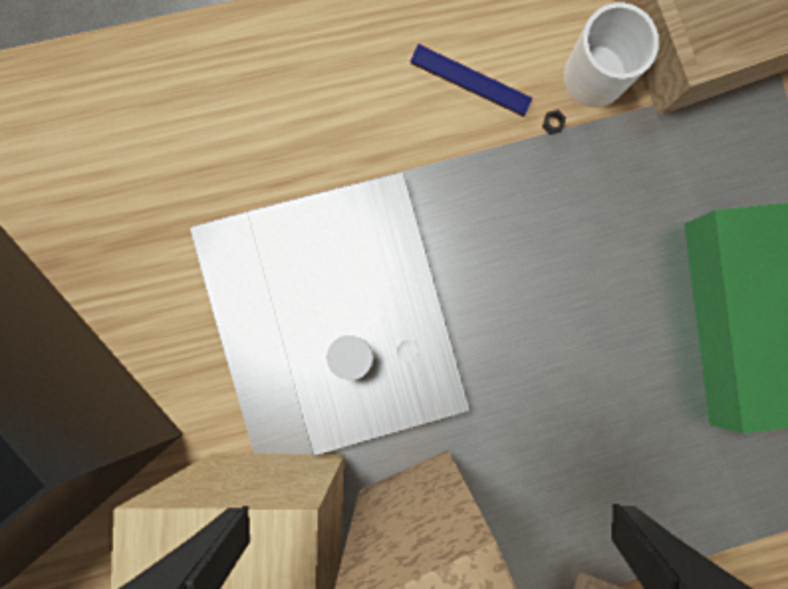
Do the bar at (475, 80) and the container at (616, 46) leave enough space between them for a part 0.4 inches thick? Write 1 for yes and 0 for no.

1

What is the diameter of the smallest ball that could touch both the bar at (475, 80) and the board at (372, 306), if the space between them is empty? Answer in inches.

roughly 2.1 inches

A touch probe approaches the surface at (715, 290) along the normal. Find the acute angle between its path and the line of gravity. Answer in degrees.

roughly 89 degrees

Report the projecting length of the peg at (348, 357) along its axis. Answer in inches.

roughly 0.8 inches

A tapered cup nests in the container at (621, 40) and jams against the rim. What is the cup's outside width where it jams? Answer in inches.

roughly 1.2 inches

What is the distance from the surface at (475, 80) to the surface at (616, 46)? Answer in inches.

roughly 2.7 inches

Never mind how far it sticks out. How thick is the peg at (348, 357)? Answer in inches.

roughly 0.7 inches

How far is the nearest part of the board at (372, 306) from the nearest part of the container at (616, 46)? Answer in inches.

roughly 3.6 inches

